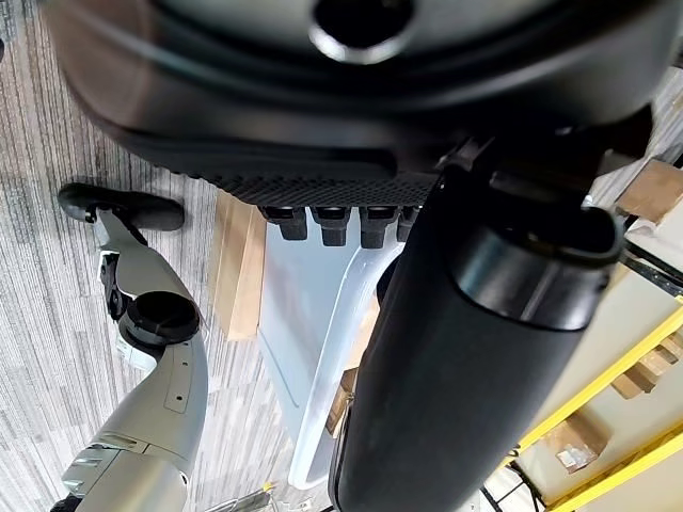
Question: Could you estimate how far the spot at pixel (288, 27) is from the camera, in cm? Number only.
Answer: 3.6

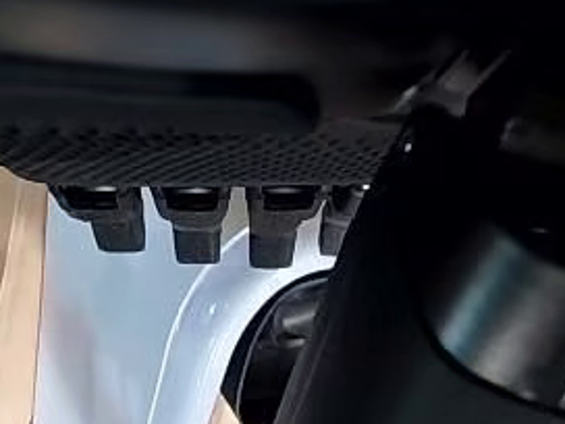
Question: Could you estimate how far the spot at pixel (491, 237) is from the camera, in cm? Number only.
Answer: 4.9

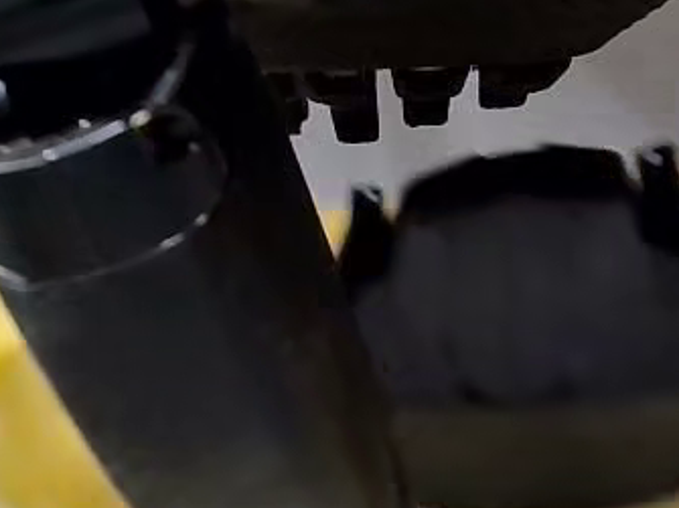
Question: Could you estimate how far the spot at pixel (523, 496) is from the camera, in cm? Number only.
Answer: 16.0

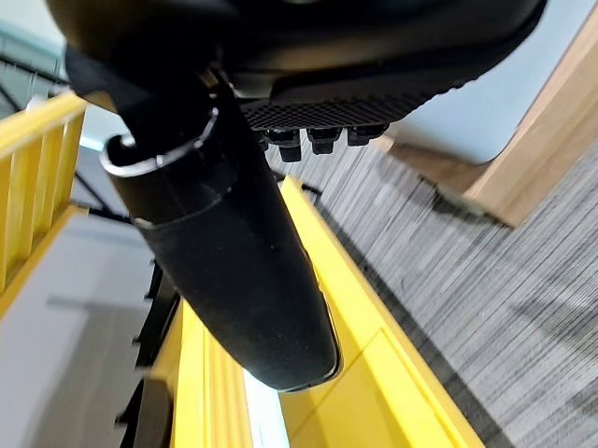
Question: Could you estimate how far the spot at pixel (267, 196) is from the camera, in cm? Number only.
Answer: 6.9

